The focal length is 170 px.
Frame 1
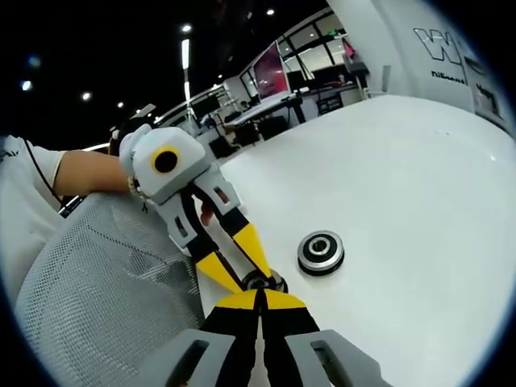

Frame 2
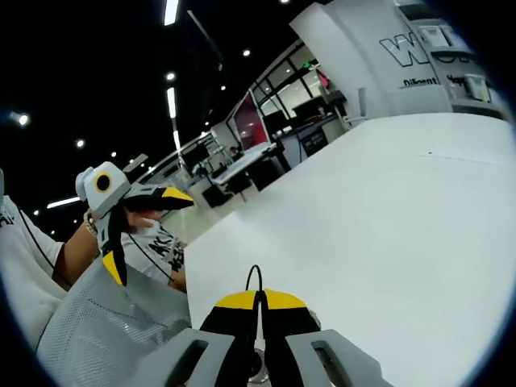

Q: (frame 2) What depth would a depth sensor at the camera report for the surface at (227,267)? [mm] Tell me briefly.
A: 305 millimetres from the camera.
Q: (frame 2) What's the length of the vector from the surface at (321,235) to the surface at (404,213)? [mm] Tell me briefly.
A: Around 137 millimetres, point to point.
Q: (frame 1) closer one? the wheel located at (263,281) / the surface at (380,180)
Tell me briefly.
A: The wheel located at (263,281), by the look of it.
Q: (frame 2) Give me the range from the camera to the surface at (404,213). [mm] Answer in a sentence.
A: The surface at (404,213) sits about 180 millimetres away.
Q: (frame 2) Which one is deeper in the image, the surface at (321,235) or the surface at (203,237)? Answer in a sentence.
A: The surface at (203,237) is farther.
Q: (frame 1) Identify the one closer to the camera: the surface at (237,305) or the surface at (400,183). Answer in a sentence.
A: It's the surface at (237,305).
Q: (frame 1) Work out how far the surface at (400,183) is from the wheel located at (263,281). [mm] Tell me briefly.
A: About 206 millimetres apart.
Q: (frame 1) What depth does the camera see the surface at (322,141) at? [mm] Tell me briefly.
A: 358 millimetres.
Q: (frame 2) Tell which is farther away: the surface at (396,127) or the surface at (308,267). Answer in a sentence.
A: The surface at (396,127) sits farther back.
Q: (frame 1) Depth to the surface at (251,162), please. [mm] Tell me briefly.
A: Estimated at 425 millimetres.
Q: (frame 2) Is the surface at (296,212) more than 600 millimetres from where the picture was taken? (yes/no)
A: no
